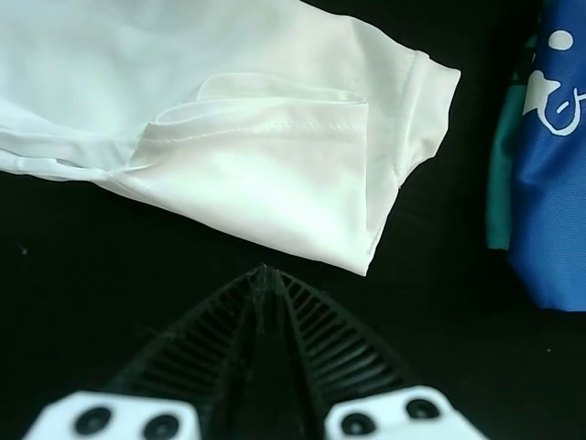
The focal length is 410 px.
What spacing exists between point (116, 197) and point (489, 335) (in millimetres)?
228

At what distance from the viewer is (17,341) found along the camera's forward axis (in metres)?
0.223

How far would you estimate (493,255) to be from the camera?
0.804 ft

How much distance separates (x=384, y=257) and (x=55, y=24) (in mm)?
216

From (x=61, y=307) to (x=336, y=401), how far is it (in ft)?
0.654

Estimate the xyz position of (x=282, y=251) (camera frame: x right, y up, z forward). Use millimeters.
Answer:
(-11, -18, 234)

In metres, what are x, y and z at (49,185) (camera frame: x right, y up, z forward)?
(-0.135, 0.019, 0.222)

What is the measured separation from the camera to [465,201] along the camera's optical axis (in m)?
0.242

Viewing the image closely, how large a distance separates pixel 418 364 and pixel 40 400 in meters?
0.213

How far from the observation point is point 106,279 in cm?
22.6

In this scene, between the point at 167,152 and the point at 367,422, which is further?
the point at 167,152

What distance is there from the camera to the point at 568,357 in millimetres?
252

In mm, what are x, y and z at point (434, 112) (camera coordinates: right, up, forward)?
(67, 54, 208)

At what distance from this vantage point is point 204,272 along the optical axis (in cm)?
23.1

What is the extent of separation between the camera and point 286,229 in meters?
0.209

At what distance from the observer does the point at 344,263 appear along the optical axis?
0.707ft

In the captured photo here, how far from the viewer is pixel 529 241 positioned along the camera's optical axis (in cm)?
20.2

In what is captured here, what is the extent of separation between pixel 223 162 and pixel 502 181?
0.494ft

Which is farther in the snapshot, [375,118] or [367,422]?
[375,118]

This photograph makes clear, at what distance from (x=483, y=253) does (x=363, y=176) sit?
9.2cm

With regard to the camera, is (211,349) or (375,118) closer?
(211,349)
